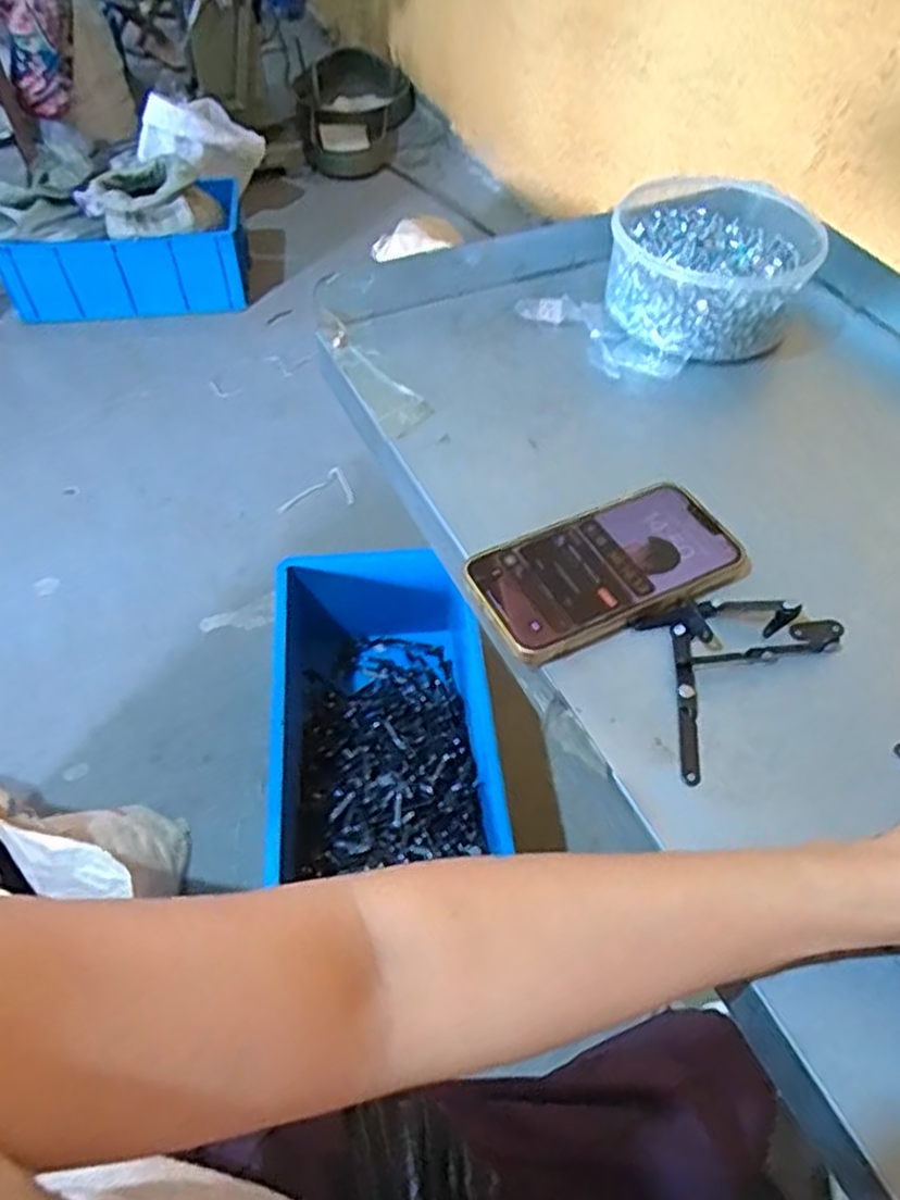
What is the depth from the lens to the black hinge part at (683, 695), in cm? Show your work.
Edges: (681, 623), (692, 787)
Real span across the view ≈ 8.0 cm
Span in pixels = √((692 - 681)² + (787 - 623)²) = 164 px
Focal length ≈ 800 px
Depth = focal length · real span / span in pixels = 800 · 8.0 / 164 = 39.0 cm
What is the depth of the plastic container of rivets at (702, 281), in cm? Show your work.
Edges: (610, 254), (827, 254)
Real span across the view ≈ 16.8 cm
Span in pixels = 827 - 610 = 217 px
Depth = focal length · real span / span in pixels = 800 · 16.8 / 217 = 61.9 cm
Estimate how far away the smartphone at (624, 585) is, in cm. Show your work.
Edges: (489, 619), (719, 522)
Real span across the view ≈ 13.8 cm
Span in pixels = √((719 - 489)² + (619 - 522)²) = 250 px
Depth = focal length · real span / span in pixels = 800 · 13.8 / 250 = 44.2 cm
